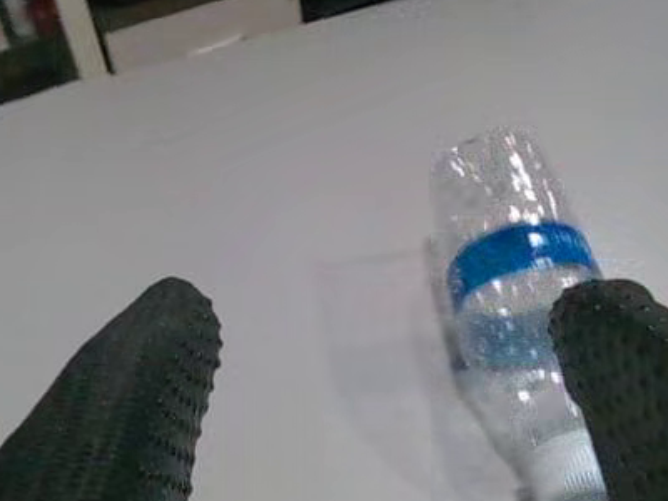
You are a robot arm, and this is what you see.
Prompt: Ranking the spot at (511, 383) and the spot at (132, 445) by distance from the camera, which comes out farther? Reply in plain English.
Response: Of the spot at (511, 383) and the spot at (132, 445), the more remote from the camera is the spot at (511, 383).

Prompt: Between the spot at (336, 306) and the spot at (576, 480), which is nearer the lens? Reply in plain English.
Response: Measured from the camera, the closer of the spot at (576, 480) and the spot at (336, 306) is the spot at (576, 480).

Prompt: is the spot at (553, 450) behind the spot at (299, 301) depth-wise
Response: no

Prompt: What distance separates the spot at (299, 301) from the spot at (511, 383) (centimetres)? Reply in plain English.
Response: The distance of the spot at (299, 301) from the spot at (511, 383) is about 11.5 centimetres.

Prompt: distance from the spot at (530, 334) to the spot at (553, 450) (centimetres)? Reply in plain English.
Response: The estimated distance from the spot at (553, 450) to the spot at (530, 334) is 3.5 centimetres.

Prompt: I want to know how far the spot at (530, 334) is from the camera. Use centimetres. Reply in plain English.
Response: Seen from the camera, the spot at (530, 334) lies at a depth of 20.2 centimetres.

